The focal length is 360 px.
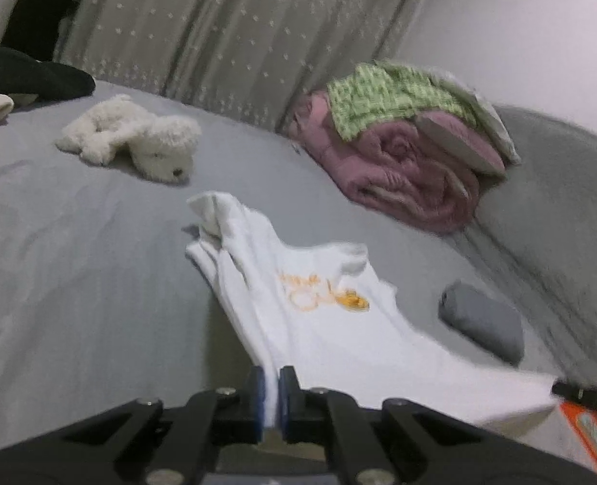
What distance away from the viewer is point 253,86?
2236 mm

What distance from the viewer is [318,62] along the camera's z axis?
2.236 metres

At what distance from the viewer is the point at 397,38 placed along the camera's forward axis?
2222mm

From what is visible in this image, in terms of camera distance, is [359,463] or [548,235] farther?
[548,235]

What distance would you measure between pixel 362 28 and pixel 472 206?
1693 millimetres

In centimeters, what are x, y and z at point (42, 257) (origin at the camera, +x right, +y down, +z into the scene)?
(-24.9, 0.6, 28.9)

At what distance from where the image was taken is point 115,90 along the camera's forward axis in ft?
3.831

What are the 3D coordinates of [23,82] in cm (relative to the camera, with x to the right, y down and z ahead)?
(-62.5, -40.7, 60.3)

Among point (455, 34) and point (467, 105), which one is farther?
point (455, 34)

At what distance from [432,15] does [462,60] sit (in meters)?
0.676

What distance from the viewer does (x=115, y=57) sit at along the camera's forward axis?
190.7 cm

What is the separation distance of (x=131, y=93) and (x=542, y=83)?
166.1cm

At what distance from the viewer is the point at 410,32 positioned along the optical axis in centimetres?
219.7

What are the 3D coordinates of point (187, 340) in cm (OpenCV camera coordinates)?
(-9.6, 8.4, 29.5)

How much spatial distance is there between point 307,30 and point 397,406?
8.193 feet

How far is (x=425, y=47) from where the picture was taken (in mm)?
2003

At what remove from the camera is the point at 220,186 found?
2.199ft

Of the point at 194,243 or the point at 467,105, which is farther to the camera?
the point at 467,105

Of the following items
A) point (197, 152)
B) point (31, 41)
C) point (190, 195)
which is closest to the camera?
point (190, 195)

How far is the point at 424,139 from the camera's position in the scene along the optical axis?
105.3cm

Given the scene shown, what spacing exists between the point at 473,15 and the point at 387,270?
1927 mm

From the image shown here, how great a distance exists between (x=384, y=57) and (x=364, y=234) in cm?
202.1

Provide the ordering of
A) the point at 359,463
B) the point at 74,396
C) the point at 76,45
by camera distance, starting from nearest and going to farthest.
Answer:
the point at 359,463 < the point at 74,396 < the point at 76,45
